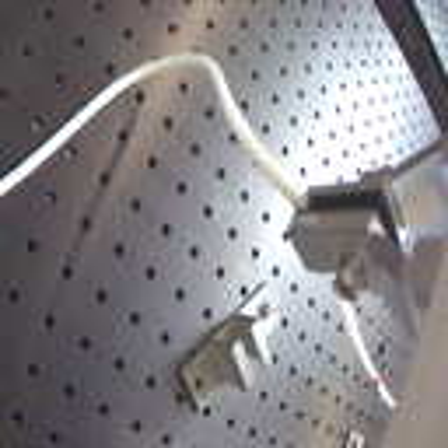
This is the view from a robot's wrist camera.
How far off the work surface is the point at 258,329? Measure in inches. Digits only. 1.1
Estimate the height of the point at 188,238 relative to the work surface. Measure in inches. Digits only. 0.0
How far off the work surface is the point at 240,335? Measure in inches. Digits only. 0.8
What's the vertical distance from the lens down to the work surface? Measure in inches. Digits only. 8.7
